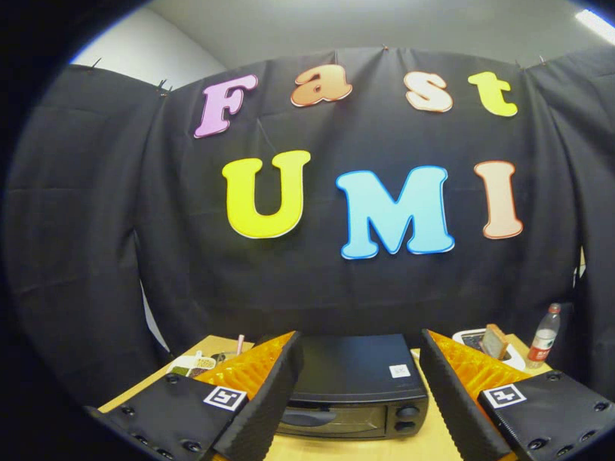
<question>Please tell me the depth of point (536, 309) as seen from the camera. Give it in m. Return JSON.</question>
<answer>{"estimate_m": 0.563}</answer>
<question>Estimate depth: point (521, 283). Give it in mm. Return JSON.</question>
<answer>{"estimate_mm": 605}</answer>
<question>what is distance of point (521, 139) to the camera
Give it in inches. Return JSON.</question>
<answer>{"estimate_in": 23.4}</answer>
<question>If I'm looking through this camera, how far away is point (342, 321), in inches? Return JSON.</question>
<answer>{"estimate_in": 29.9}</answer>
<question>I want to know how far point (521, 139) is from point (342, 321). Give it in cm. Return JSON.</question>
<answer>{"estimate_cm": 104.4}</answer>
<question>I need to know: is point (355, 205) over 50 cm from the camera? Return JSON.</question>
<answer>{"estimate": true}</answer>
